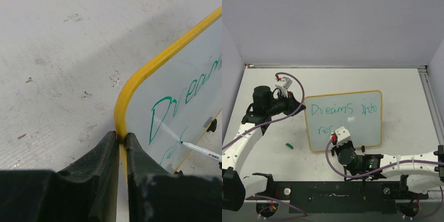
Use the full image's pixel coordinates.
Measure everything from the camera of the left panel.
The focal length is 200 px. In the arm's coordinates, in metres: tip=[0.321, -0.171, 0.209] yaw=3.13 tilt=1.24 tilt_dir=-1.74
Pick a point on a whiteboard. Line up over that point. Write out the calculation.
Whiteboard: at (193, 69)
Going straight down, the gripper lands at: (73, 158)
Gap right in the image ~ 0.066 m
Gap up in the image ~ 0.069 m
Image right, in the arm's axes = (cos(yaw), sin(yaw)) = (cos(3.13), sin(3.13)) = (-1.000, 0.012)
Image up, in the arm's axes = (-sin(yaw), cos(yaw)) = (-0.012, -1.000)
Move = gap right * image right + gap up * image up = 0.066 * (-1.000, 0.012) + 0.069 * (-0.012, -1.000) = (-0.067, -0.068) m
New position = tip + move = (0.321, -0.171) + (-0.067, -0.068) = (0.254, -0.239) m
Distance to move = sqrt((-0.067)**2 + (-0.068)**2) = 0.095 m
Lined up to begin with (within 0.02 m)? 0.095 >= 0.02, so no
